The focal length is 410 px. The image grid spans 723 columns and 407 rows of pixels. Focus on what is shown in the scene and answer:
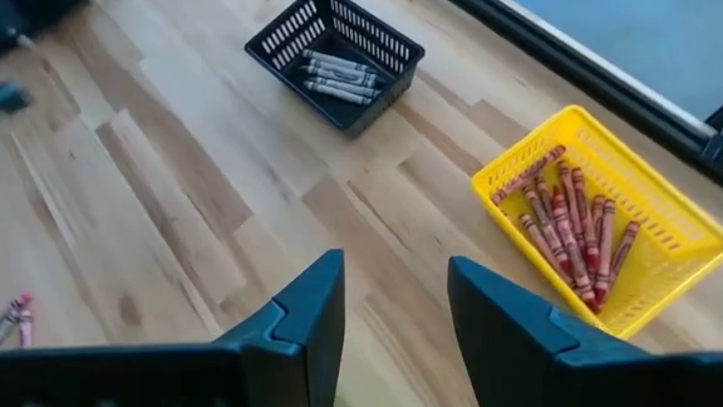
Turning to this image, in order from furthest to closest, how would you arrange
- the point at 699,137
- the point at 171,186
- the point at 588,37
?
the point at 588,37, the point at 171,186, the point at 699,137

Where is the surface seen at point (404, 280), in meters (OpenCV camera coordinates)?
(0.039, 0.069, 0.362)

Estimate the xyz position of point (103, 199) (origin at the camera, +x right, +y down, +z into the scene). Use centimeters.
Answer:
(-28.5, -0.5, 45.3)

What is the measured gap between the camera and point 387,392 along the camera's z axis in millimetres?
333

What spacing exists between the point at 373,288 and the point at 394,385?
0.266ft

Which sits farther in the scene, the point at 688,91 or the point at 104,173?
the point at 688,91

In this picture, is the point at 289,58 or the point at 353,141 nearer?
the point at 353,141

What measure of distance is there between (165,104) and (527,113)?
0.406 meters

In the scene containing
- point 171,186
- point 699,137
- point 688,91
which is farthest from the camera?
point 688,91

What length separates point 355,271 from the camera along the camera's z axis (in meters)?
0.373

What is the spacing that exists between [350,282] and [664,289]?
0.241 m

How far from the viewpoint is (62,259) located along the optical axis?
0.435m

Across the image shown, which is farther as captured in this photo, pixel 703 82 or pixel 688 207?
pixel 703 82

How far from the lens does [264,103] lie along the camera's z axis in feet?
1.504

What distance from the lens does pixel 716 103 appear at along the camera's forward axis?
1.210 meters

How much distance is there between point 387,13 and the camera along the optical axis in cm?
47.0

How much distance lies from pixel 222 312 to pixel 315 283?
333mm

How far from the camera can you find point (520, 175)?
0.354 meters

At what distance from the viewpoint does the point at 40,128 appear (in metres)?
0.507

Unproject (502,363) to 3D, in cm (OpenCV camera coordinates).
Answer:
(2.6, 3.0, 7.5)

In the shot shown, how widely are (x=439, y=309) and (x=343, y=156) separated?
0.580 feet

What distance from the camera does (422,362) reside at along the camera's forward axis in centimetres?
33.6

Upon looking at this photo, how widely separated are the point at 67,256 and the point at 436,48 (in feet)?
1.489
